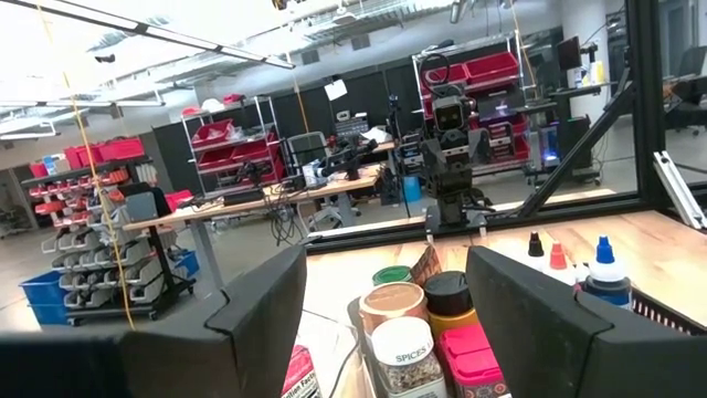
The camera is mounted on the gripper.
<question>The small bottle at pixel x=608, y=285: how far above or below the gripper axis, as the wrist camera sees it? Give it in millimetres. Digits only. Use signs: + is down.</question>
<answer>+125</answer>
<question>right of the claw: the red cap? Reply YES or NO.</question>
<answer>YES</answer>
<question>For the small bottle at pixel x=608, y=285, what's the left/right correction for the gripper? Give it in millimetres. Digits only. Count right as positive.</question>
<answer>+217</answer>
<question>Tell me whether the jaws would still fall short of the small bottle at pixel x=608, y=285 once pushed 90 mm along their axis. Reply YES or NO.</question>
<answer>YES</answer>
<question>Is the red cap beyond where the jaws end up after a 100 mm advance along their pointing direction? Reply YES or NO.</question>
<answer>YES</answer>
